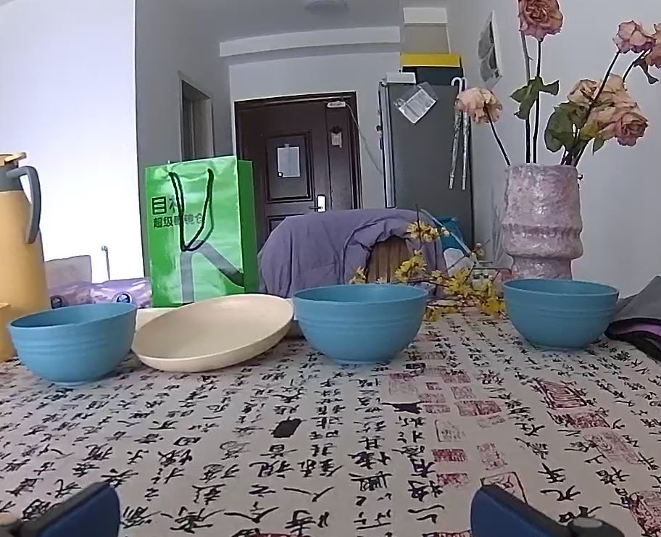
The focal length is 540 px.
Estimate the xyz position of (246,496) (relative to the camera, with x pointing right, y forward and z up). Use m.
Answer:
(-0.047, 0.283, -0.128)

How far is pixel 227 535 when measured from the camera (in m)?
0.241

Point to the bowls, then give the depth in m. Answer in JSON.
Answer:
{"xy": [362, 322], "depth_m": 0.518}

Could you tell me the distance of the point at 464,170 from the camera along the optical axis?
10.947ft

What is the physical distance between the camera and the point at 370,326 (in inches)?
20.48

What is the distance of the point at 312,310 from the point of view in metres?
0.537

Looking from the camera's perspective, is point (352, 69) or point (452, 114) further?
point (352, 69)

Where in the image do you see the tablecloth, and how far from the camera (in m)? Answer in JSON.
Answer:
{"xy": [369, 440], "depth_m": 0.359}

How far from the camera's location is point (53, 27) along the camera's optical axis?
2973 millimetres

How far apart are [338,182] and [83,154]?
2.687m

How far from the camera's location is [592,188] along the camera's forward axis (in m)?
1.429

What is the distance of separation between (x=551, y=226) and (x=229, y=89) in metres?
4.899

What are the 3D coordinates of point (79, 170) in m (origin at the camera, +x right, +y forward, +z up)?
(-1.517, 3.036, 0.650)

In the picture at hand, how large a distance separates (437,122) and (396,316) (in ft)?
9.958

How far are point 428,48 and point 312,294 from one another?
3812mm

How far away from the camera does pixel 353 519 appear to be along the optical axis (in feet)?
0.838

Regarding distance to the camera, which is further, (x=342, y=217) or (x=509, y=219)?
(x=342, y=217)

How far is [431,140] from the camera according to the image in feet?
10.979

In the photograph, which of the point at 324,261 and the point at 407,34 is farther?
the point at 407,34
